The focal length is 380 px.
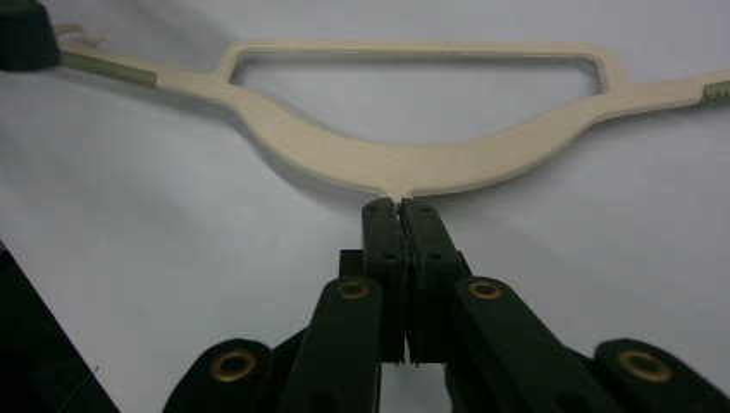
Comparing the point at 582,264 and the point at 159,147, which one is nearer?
the point at 582,264

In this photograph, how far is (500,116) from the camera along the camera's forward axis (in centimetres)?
13.9

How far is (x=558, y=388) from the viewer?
0.155 ft

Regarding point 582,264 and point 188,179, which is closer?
point 582,264

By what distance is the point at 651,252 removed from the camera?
116mm

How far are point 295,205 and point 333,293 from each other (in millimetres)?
72

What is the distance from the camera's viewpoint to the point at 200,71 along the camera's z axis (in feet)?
0.536

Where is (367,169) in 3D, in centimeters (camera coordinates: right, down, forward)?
(0.1, -1.1, 11.4)

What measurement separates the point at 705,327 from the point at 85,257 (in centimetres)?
20.5

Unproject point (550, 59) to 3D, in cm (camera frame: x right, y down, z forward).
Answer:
(7.3, -5.7, 14.5)

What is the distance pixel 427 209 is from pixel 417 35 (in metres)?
0.096

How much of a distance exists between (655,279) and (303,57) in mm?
151

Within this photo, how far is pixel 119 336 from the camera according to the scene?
126 millimetres

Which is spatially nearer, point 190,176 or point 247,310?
point 247,310

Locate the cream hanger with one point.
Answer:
(405,150)

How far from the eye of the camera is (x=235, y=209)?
0.138 meters

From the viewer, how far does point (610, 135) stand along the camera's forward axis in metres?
0.131

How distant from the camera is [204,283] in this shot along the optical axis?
0.424 feet
